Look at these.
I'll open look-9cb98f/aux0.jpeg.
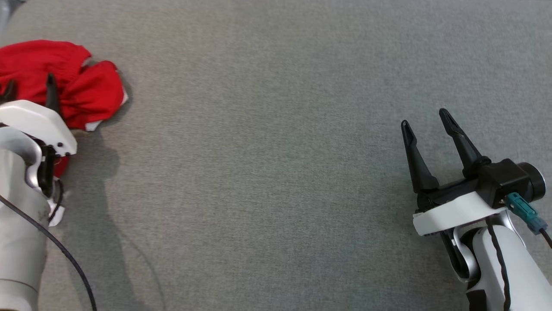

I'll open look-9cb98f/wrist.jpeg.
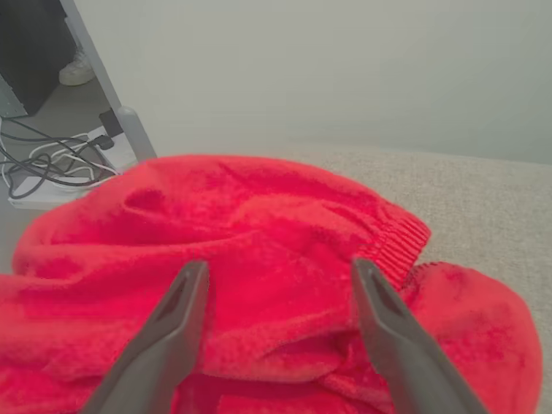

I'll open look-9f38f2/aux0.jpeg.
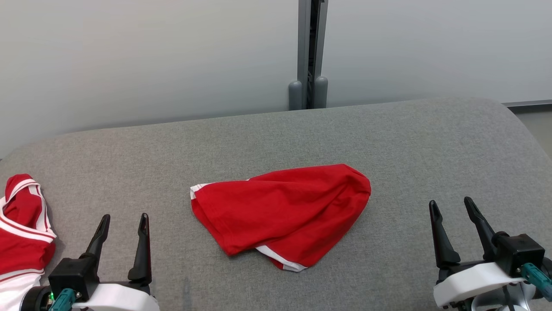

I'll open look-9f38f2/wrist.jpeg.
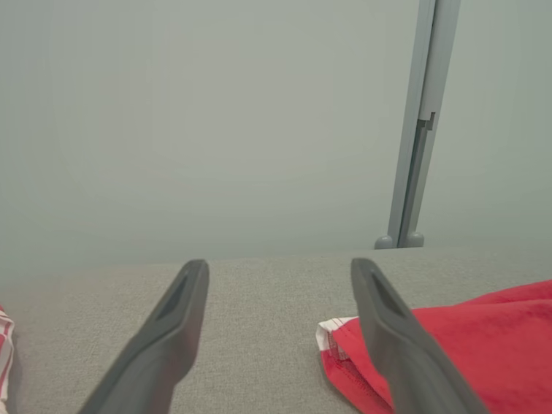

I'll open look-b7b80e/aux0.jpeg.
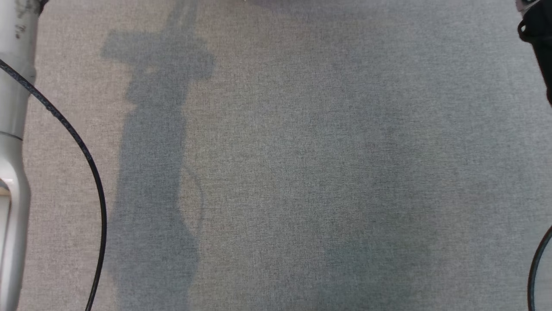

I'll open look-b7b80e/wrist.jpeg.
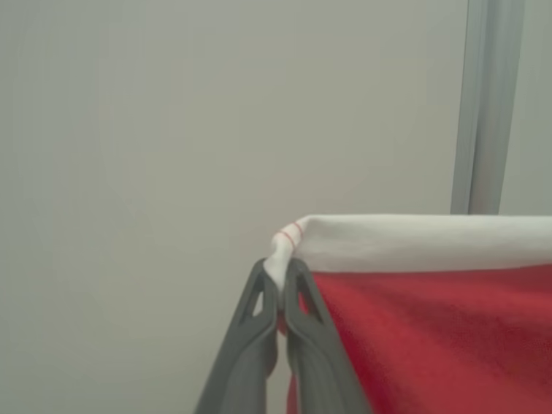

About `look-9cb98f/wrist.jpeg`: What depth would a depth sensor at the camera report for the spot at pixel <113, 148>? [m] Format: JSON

{"value_m": 0.958}

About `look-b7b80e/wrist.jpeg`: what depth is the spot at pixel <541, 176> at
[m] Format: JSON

{"value_m": 0.414}

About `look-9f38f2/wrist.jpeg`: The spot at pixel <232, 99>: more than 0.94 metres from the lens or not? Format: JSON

{"value": false}

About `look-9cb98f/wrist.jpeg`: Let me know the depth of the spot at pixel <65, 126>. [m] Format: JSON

{"value_m": 1.152}

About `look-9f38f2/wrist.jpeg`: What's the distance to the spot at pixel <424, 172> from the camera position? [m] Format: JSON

{"value_m": 0.766}

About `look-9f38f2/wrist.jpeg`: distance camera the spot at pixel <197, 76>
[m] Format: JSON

{"value_m": 0.649}

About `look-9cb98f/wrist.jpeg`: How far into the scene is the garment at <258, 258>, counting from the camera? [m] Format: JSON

{"value_m": 0.116}

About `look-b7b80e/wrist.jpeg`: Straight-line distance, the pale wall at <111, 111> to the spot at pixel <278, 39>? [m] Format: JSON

{"value_m": 0.178}

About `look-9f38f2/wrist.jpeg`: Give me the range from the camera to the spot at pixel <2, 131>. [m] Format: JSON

{"value_m": 0.639}

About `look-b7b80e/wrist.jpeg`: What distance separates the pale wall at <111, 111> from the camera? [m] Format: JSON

{"value_m": 0.355}

